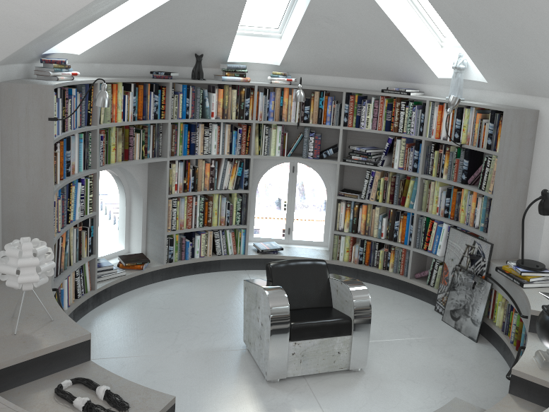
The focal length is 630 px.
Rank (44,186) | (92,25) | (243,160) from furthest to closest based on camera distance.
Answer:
(243,160), (92,25), (44,186)

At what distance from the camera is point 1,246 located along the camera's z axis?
4.57 m

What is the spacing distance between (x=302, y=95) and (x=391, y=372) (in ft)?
9.24

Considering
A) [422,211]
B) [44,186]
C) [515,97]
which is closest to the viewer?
[44,186]

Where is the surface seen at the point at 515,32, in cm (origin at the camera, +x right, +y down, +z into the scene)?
(176, -127, 445)

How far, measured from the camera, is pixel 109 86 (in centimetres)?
552

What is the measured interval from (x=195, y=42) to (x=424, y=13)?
2214mm

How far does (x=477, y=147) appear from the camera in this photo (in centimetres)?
567

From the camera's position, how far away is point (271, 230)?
3272 cm

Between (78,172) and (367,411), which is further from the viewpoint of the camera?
(78,172)

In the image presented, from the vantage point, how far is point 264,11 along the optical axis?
1889 cm

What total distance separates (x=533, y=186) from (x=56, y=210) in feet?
13.1

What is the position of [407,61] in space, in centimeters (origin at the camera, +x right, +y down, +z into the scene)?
(133, -145, 613)

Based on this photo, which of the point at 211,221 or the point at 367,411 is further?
the point at 211,221

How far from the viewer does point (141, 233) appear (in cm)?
664

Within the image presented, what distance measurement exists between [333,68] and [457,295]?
8.79 ft

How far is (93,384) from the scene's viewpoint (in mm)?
3515

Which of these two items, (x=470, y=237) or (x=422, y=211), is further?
(x=422, y=211)

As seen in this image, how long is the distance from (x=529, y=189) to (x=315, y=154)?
223cm

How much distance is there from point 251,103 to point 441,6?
93.0 inches

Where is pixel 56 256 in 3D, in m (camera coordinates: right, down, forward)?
(-1.72, 0.39, 5.06)

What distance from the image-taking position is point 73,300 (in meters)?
5.45

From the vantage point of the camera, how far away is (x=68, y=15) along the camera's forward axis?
3.34 meters
